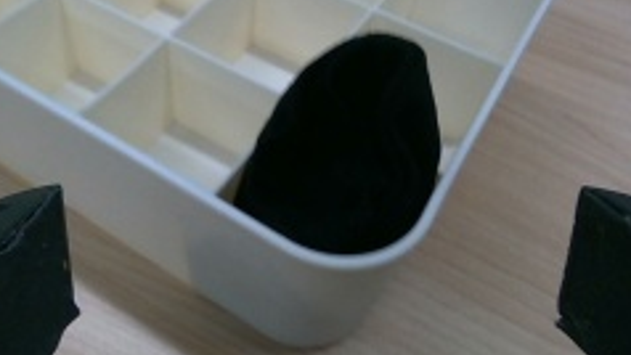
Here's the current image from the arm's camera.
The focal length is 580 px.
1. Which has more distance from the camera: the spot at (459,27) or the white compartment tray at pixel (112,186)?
spot at (459,27)
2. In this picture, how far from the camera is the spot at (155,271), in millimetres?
209
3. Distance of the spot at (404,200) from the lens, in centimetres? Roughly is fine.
17
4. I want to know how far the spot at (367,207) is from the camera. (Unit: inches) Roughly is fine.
7
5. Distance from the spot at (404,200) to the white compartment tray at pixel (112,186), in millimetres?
86
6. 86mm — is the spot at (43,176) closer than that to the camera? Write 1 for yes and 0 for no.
0
